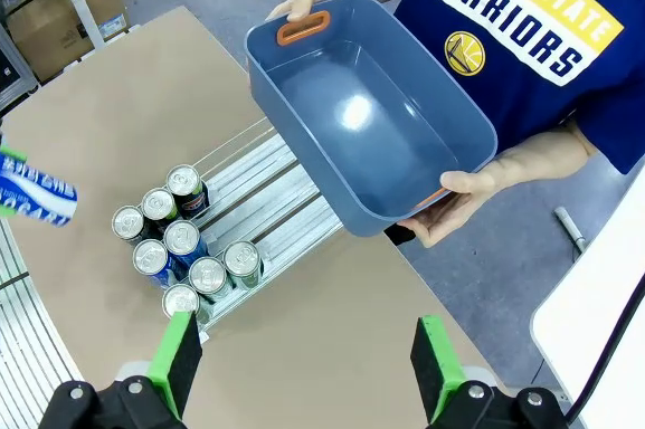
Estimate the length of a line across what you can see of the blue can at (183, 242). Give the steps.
Real span ≈ 4.9 cm
Opposite edges: (170, 252), (199, 232)
Apparent span = √((199 - 170)² + (252 - 232)²) = 35 px
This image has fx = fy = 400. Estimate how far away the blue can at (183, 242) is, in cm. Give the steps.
Depth = focal length · real span / apparent span = 400 · 4.9 / 35 = 56.0 cm
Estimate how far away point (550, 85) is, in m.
0.451
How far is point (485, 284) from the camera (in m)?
1.662
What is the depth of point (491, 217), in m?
1.755
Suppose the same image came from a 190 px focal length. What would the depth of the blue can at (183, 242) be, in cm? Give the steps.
Depth = focal length · real span / apparent span = 190 · 4.9 / 35 = 26.6 cm
